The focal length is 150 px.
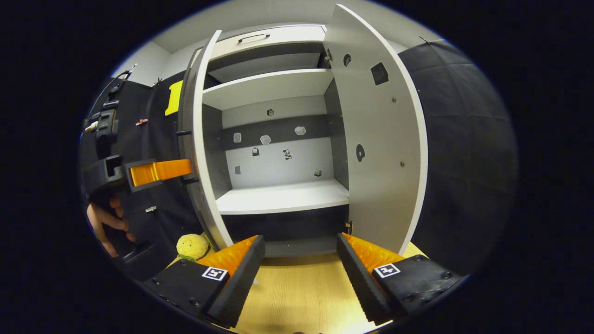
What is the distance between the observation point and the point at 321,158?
2.150 ft

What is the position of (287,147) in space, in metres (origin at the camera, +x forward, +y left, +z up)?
(0.647, 0.046, 0.115)

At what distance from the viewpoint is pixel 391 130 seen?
169mm

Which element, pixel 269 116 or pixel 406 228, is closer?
pixel 406 228

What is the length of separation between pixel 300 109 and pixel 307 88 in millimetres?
122

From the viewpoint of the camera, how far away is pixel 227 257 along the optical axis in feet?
0.304

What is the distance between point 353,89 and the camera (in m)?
0.250

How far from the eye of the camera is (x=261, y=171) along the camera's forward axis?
2.177 feet

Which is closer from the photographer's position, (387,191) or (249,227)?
(387,191)

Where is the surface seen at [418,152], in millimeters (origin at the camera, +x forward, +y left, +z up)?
(123, -134, 23)

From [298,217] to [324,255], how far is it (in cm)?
24.9

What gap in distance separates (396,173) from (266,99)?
2.066 ft

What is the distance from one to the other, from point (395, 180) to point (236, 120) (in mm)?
680

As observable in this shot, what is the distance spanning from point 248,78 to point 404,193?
526mm

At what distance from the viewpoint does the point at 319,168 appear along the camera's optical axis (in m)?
0.663

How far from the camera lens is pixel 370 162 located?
253 mm

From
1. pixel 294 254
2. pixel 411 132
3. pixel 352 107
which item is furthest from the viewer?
pixel 294 254

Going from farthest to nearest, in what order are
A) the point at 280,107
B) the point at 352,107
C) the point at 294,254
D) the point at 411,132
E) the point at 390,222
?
the point at 280,107 > the point at 294,254 > the point at 352,107 > the point at 390,222 > the point at 411,132

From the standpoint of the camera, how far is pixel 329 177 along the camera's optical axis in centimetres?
67.0

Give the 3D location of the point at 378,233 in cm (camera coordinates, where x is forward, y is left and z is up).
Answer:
(22.6, -15.2, -13.3)

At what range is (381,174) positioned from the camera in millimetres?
218

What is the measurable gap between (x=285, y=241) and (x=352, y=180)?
0.377 m

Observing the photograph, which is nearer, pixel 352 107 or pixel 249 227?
pixel 352 107
